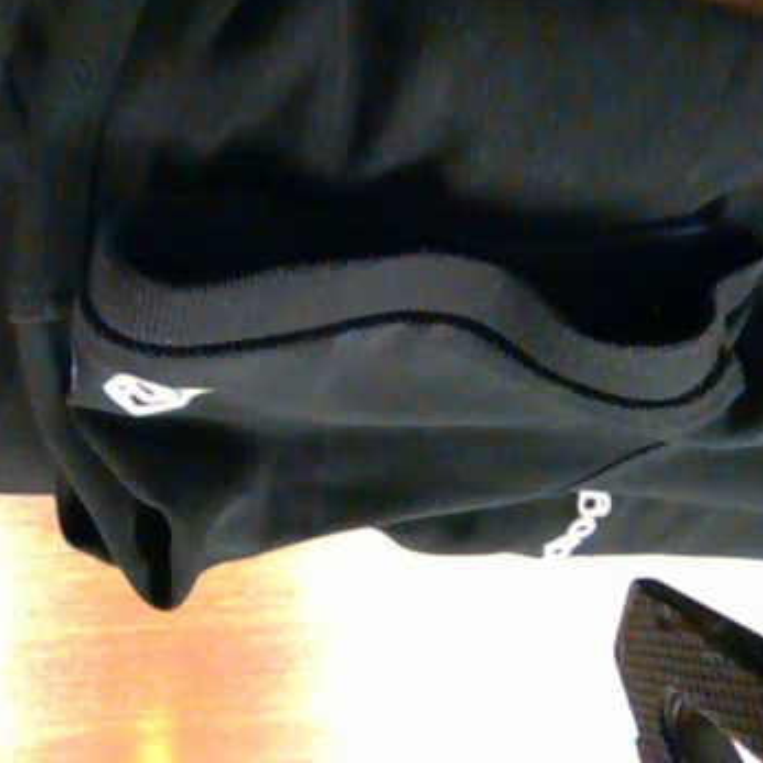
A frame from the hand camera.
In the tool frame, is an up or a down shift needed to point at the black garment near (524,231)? It's up.
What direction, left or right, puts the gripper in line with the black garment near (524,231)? That's right.
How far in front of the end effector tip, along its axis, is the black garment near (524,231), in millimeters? Roughly 86 mm.
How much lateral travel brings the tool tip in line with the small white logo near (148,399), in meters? Looks like 0.027 m left.
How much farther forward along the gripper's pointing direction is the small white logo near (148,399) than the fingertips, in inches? 2.4 in more.
